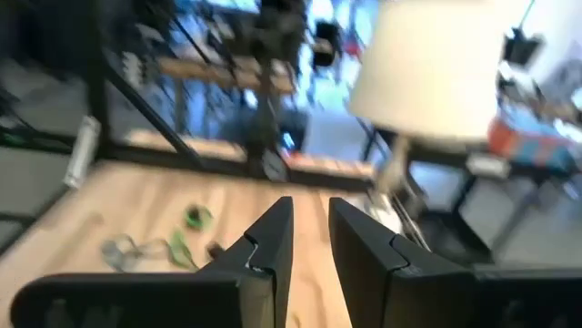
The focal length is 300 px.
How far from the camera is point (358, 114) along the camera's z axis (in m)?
0.521

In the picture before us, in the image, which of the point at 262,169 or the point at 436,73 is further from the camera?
the point at 262,169

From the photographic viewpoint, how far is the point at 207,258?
0.514 meters

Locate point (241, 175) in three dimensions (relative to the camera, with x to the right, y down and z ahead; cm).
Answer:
(-12.0, 3.2, 74.8)

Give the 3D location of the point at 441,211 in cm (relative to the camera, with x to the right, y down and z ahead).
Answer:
(102.7, 33.0, 197.9)

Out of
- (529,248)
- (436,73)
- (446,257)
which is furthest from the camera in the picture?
(529,248)

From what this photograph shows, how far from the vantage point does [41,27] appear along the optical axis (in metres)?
2.642

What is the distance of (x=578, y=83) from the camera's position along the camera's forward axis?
119.41 inches

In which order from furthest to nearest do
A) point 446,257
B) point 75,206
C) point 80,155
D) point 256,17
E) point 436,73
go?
1. point 446,257
2. point 80,155
3. point 75,206
4. point 436,73
5. point 256,17

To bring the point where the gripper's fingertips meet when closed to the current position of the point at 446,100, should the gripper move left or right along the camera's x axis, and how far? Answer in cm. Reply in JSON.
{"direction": "right", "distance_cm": 22.5}

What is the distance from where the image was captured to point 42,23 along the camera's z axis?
103.44 inches

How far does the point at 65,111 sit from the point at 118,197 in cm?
257.0

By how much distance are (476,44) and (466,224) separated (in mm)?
1773

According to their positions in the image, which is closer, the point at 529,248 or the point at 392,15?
the point at 392,15

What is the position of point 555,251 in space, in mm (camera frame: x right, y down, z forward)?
(2053, 686, 2254)

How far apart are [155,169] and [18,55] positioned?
120.92 inches

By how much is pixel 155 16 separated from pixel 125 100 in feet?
5.703

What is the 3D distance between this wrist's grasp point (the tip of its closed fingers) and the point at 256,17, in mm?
358

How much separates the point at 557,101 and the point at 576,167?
220.0 cm

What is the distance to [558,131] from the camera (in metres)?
1.366

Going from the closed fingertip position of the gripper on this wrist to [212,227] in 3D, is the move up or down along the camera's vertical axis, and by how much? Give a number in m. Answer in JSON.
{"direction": "down", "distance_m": 0.108}

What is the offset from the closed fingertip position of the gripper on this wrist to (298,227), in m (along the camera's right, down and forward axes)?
(0.010, 0.119, 0.522)

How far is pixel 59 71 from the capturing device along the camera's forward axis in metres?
2.837

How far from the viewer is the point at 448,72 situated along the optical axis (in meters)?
0.429

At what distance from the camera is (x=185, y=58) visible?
1.718 m

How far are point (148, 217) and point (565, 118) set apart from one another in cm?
359.5

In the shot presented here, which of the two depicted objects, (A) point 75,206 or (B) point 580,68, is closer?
(A) point 75,206
